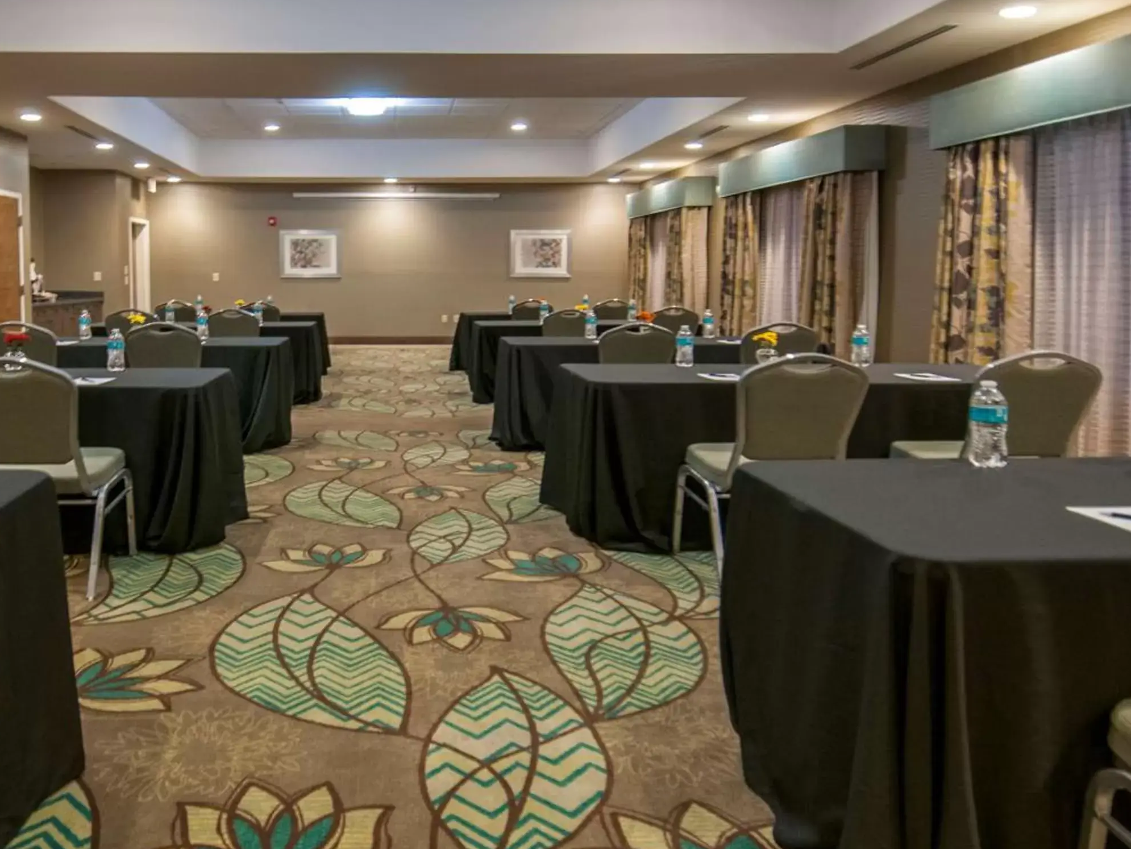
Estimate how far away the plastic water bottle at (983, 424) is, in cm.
277.0
